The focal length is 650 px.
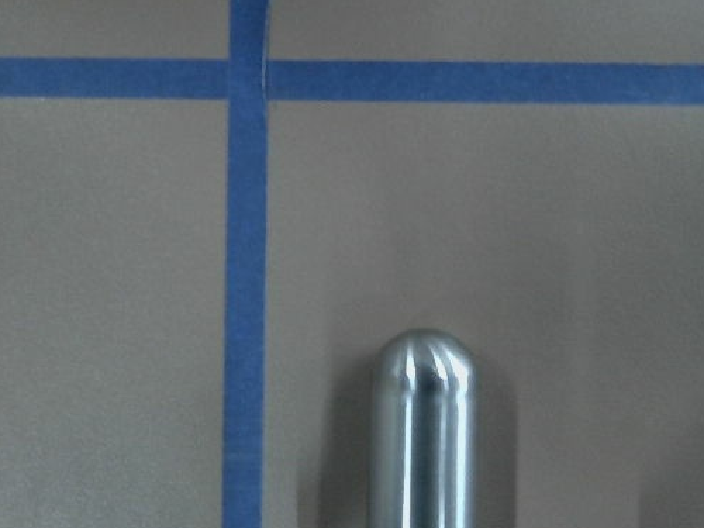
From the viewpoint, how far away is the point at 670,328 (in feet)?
0.515

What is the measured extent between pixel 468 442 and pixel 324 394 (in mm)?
36

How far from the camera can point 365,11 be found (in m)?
0.158

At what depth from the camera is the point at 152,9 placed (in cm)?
16.1

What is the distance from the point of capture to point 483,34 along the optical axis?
0.514ft

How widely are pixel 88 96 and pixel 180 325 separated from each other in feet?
0.201

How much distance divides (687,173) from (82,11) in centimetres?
15.3

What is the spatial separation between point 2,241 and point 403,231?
3.93 inches

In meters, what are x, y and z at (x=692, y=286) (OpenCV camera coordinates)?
(0.082, 0.005, 0.156)

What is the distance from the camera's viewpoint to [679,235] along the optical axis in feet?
0.511

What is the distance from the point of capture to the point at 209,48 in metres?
0.161

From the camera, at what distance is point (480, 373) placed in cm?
16.0

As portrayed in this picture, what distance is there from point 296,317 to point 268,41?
0.068 meters

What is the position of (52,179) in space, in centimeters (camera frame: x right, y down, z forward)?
(-7.4, -2.1, 16.5)

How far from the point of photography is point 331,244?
16.1 cm

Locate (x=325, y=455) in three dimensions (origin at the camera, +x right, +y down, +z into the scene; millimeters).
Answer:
(-6, 47, 163)

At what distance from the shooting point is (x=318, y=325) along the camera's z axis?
6.39 inches

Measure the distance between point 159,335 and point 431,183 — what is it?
0.252ft
